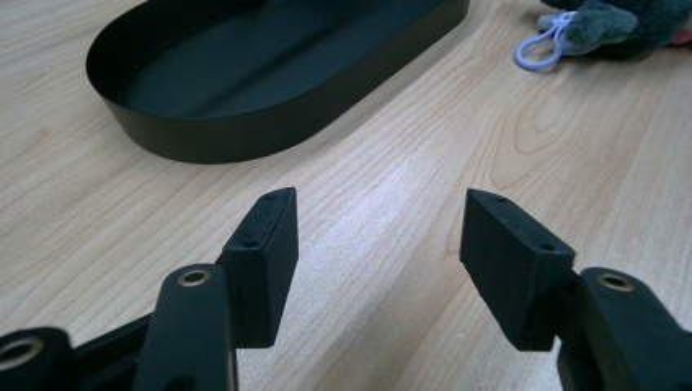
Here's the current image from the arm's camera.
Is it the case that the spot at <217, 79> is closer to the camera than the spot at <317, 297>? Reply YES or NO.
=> NO
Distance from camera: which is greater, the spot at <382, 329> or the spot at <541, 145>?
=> spot at <541, 145>
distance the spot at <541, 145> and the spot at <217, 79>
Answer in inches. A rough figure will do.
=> 8
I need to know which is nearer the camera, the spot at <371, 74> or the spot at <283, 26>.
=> spot at <371, 74>
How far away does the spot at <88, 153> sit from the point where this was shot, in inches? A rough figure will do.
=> 7
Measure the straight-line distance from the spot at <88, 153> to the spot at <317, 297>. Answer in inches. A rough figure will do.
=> 6
